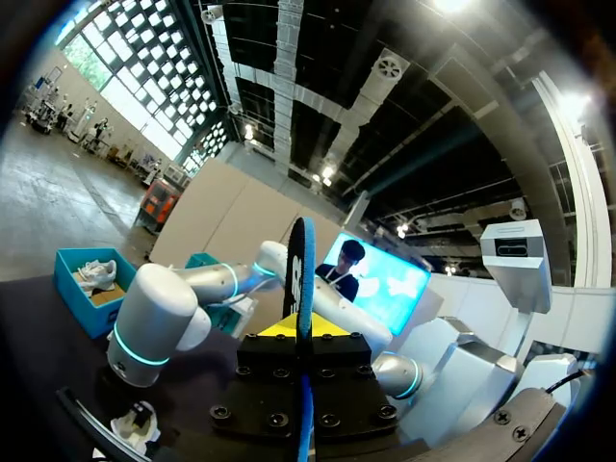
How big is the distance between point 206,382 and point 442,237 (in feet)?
25.27

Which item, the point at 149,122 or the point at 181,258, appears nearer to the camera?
the point at 181,258

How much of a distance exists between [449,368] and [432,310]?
2.57m

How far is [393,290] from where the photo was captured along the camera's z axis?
5.534 ft

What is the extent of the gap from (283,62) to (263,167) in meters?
4.89

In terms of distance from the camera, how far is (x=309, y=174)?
7.73 metres

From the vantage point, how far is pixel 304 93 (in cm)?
432.3

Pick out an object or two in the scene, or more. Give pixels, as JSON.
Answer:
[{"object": "insole", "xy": [301, 279]}]

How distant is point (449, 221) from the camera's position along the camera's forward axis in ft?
17.50

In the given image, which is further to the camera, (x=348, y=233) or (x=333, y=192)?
(x=333, y=192)

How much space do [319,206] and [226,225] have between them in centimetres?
592.1

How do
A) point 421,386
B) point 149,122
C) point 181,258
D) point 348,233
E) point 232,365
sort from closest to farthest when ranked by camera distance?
point 421,386 → point 232,365 → point 348,233 → point 181,258 → point 149,122

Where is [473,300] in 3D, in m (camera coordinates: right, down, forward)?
(2.170, 0.847, 1.889)

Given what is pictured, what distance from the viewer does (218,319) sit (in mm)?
1669

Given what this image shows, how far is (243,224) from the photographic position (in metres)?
2.33

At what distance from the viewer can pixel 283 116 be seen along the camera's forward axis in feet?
18.44

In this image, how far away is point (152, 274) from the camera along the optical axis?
0.19 m

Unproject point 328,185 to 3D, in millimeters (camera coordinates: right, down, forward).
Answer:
(866, -1964, 7730)
